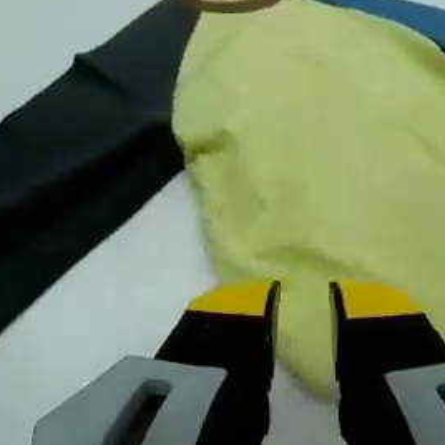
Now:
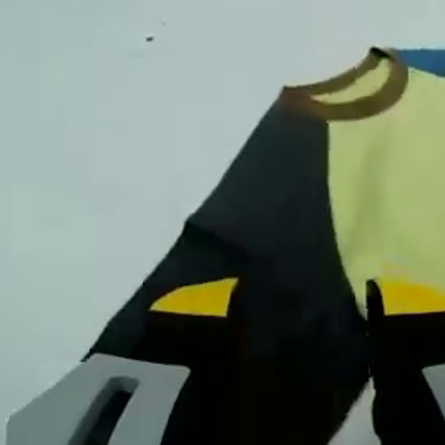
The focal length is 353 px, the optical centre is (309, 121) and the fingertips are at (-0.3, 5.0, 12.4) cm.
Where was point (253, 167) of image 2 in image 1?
[136, 33]
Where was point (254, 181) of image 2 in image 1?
[133, 42]
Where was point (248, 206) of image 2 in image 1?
[123, 54]
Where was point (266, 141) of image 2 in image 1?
[150, 19]
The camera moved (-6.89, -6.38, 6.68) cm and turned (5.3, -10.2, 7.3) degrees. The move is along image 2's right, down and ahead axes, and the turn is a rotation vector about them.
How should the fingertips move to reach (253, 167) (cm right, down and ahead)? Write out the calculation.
In image 1: (136, 33)
Lens distortion: too large to triangulate
Depth ≈ 23.3 cm
Right of the camera = (x - centre x) * depth / focal length = (253 - 309) * 23.3 / 353 = -3.7 cm
Down from the camera = (y - centre y) * depth / focal length = (167 - 121) * 23.3 / 353 = 3.0 cm
From the fingertips = (right, down, depth) - fingertips = (-3.7, 3.0, 23.3) - (-0.3, 5.0, 12.4) = (-3.4, -2.0, 10.9) cm
Would the fingertips close on that exact spot? no
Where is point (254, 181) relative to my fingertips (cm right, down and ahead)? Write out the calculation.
In image 1: (133, 42)
Lens distortion: too large to triangulate
Depth ≈ 22.4 cm
Right of the camera = (x - centre x) * depth / focal length = (254 - 309) * 22.4 / 353 = -3.5 cm
Down from the camera = (y - centre y) * depth / focal length = (181 - 121) * 22.4 / 353 = 3.8 cm
From the fingertips = (right, down, depth) - fingertips = (-3.5, 3.8, 22.4) - (-0.3, 5.0, 12.4) = (-3.2, -1.2, 10.0) cm
Would the fingertips close on that exact spot? no
